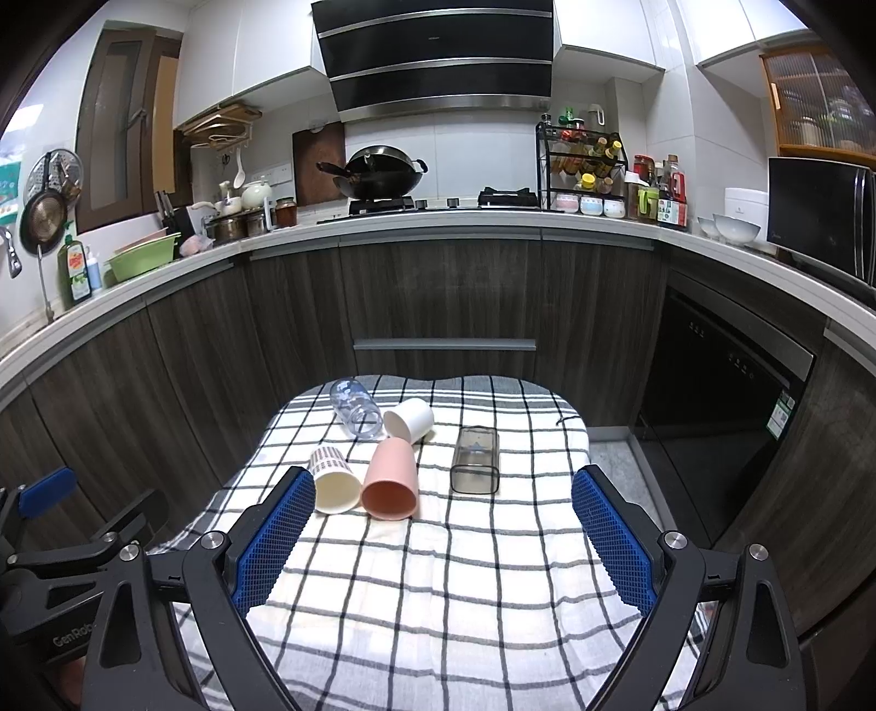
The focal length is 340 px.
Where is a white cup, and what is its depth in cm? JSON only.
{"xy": [409, 419], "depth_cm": 51.4}
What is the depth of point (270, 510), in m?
0.082
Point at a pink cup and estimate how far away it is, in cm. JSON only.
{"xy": [390, 482], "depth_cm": 38.4}
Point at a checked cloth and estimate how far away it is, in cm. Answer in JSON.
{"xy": [466, 575], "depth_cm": 33.3}
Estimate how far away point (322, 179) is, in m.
1.282
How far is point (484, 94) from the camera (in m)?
0.972
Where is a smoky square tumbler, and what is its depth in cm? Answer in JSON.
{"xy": [475, 460], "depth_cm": 50.2}
